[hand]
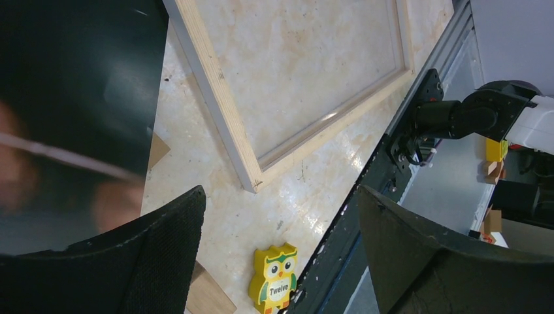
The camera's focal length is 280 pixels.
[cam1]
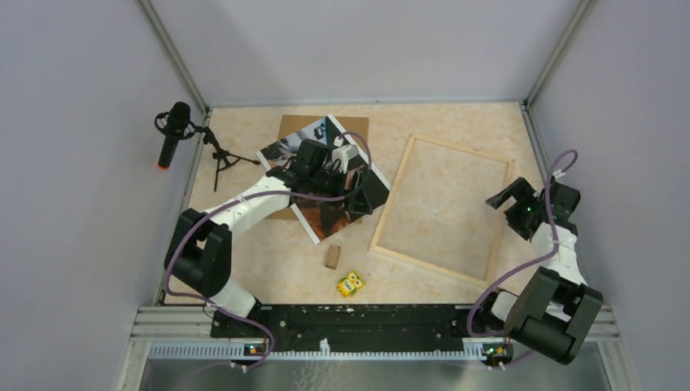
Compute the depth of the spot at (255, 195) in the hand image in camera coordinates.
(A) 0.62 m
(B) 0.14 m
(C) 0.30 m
C
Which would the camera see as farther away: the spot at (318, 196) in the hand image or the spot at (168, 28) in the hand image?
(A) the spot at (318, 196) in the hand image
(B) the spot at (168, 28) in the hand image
A
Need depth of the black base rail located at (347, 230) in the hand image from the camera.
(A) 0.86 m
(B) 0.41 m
B
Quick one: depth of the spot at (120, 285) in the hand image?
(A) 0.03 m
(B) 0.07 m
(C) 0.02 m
B
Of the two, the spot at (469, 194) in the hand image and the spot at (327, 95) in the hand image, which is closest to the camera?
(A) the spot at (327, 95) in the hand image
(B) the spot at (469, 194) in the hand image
A
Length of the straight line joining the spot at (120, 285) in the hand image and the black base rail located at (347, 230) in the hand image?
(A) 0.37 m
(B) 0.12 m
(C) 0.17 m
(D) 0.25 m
A
